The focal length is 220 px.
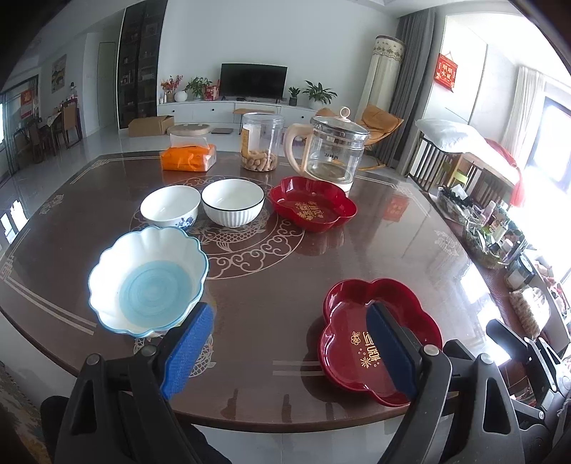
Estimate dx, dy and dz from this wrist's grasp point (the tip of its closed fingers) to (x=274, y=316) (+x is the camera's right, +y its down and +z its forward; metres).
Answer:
(-0.018, 0.059, 0.150)

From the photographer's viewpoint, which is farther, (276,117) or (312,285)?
(276,117)

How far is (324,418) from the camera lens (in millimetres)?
188

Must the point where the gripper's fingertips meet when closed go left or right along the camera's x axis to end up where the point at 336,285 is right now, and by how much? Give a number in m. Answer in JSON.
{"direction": "right", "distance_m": 0.061}

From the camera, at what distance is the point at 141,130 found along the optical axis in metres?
2.151

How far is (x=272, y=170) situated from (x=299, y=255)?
332mm

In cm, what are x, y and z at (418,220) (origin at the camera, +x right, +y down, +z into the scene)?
(36.6, -7.0, 54.2)

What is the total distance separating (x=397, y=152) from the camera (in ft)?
7.437

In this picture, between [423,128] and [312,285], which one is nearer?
[312,285]

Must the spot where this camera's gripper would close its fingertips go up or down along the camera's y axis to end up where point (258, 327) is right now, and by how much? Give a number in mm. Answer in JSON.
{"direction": "down", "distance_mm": 70}

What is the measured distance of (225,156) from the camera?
641 millimetres

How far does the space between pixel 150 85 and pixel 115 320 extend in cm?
343.7

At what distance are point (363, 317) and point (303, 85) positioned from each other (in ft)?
9.800

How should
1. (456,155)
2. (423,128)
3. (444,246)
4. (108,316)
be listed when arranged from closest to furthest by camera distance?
(108,316) < (444,246) < (456,155) < (423,128)

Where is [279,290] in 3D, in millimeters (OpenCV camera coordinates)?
(-13, 64, 313)

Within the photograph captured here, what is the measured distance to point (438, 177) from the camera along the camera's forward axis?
1.703 meters

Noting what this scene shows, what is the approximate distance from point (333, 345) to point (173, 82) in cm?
344.6

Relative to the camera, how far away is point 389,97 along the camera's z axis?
2.071 metres

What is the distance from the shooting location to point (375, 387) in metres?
0.207

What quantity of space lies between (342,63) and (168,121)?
7.935ft

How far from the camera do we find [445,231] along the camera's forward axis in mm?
531

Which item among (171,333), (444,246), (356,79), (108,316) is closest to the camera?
(171,333)

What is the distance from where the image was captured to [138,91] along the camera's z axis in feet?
6.643

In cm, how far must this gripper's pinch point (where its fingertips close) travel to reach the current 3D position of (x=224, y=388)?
15.9

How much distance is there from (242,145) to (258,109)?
7.883 feet

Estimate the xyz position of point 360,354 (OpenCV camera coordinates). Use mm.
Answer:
(89, 135, 239)

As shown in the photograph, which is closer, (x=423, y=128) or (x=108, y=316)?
(x=108, y=316)
